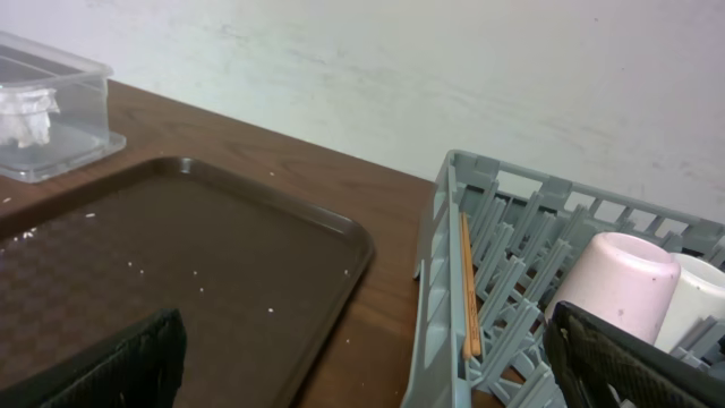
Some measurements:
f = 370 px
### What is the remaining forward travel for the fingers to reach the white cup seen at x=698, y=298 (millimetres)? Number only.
165

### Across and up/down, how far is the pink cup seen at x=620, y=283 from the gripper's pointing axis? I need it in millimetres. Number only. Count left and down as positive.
[-183, 88]

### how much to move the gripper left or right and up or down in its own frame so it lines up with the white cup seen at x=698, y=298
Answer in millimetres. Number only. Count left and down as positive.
[-272, 122]

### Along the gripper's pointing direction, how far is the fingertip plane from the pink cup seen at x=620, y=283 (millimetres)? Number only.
140

